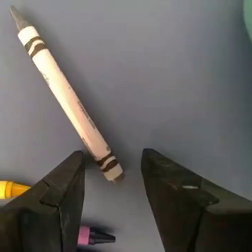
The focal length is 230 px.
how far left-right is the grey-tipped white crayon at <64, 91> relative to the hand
2.2 centimeters left.
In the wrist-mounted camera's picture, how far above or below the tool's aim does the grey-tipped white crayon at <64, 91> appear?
Approximately 3.4 centimeters up.
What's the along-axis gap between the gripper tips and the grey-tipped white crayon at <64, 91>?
Around 0.5 centimeters to go.
